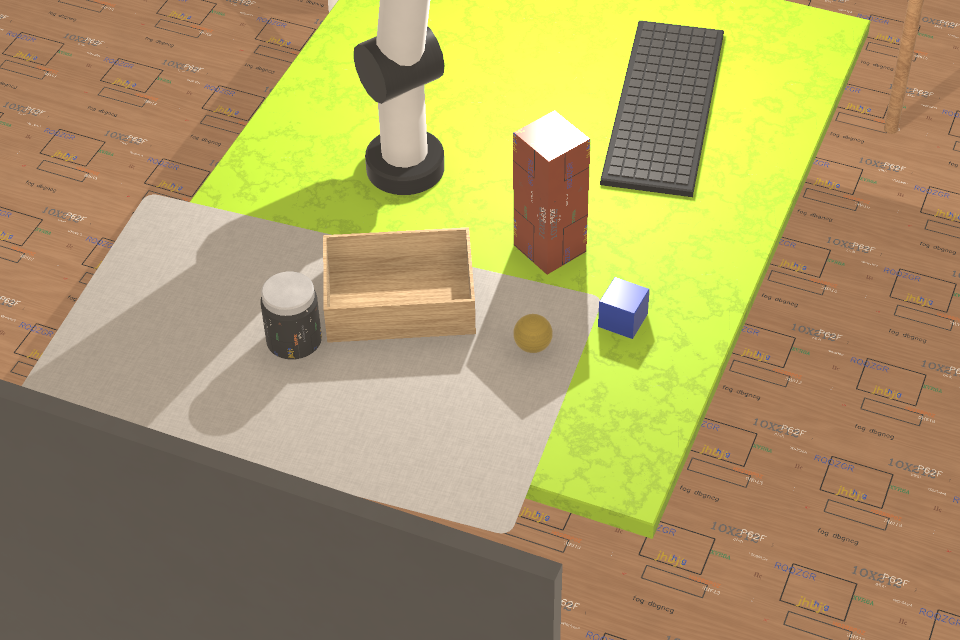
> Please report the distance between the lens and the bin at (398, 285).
2.48 metres
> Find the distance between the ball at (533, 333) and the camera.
2.36 metres
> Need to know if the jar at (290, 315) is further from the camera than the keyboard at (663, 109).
no
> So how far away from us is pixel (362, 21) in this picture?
2.86 metres
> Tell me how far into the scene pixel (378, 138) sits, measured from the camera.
2.63 metres
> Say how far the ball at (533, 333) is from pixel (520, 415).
0.11 metres
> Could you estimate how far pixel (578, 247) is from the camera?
2.50 metres
